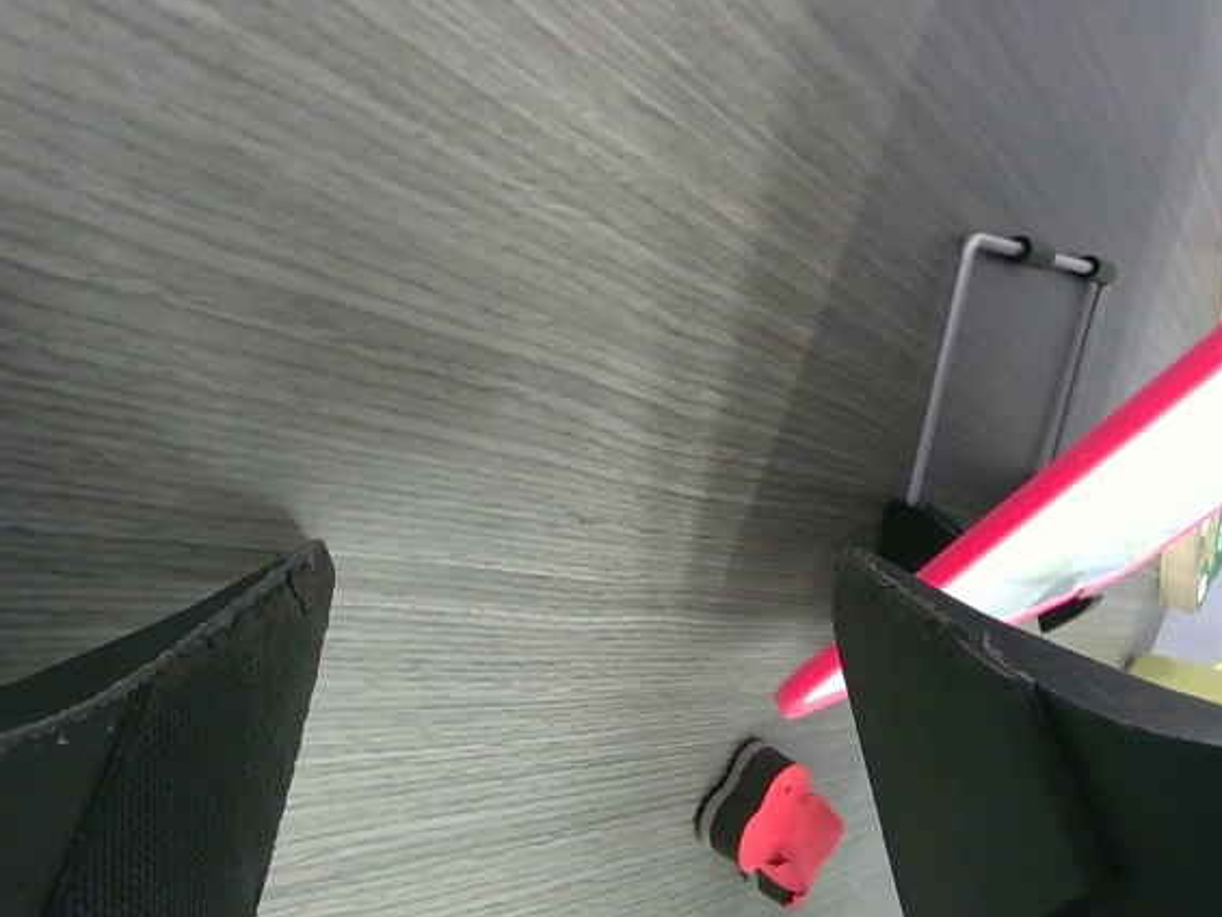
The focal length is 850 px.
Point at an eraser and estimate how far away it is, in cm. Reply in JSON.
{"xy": [768, 818], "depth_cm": 26.9}
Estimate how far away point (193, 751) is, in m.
0.094
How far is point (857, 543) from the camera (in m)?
0.295
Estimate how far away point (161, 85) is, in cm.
11.6
